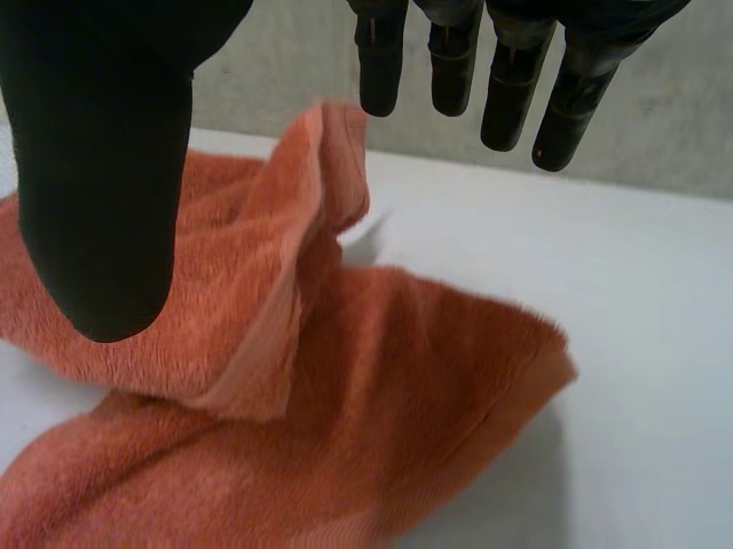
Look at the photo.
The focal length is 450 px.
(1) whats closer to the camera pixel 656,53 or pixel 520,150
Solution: Pixel 656,53.
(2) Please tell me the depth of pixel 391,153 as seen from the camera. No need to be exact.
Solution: Approximately 27 inches.
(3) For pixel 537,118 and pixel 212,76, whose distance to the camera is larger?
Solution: Pixel 212,76.
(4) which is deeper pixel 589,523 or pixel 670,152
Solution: Pixel 670,152.
